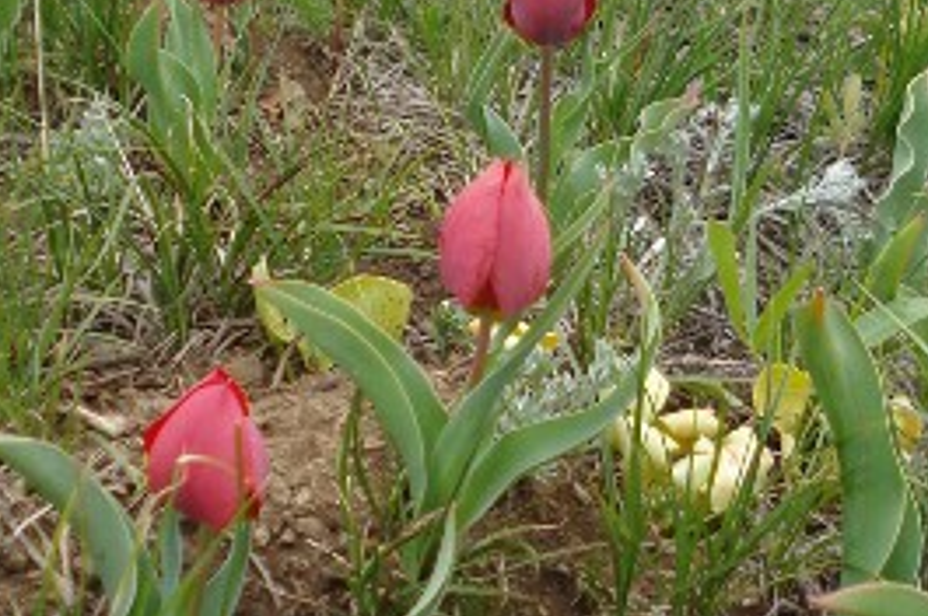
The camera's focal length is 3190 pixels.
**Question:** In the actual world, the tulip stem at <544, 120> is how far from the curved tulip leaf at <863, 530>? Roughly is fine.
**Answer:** 190 mm.

